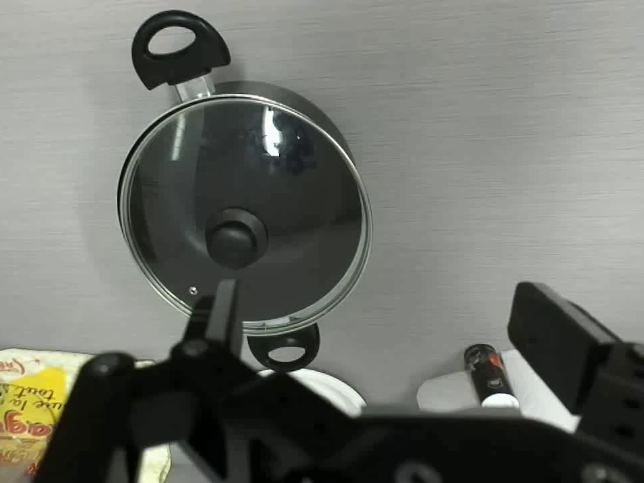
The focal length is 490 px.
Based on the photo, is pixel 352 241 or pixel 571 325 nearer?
pixel 571 325

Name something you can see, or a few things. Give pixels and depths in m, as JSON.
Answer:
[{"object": "lid", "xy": [282, 182], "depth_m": 0.450}]

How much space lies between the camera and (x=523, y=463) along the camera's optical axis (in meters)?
0.088

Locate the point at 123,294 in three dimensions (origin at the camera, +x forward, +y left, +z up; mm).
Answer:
(642, 266, -72)

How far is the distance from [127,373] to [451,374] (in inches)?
25.33

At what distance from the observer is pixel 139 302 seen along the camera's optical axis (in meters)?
0.647

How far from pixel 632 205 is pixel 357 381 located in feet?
1.321

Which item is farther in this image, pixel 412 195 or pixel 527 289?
pixel 412 195

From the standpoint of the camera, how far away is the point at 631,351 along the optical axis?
0.122m

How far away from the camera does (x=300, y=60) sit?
1.638 feet

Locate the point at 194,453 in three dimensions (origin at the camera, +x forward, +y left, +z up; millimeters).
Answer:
(111, 29, -49)

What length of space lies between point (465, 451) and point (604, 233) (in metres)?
0.580

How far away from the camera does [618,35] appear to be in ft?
1.598

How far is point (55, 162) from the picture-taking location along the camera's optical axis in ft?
1.802

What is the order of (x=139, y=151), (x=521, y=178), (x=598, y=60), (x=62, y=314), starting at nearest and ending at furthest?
(x=139, y=151) → (x=598, y=60) → (x=521, y=178) → (x=62, y=314)

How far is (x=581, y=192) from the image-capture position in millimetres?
566

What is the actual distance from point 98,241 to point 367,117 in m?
0.363

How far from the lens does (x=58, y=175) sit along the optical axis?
1.826 feet
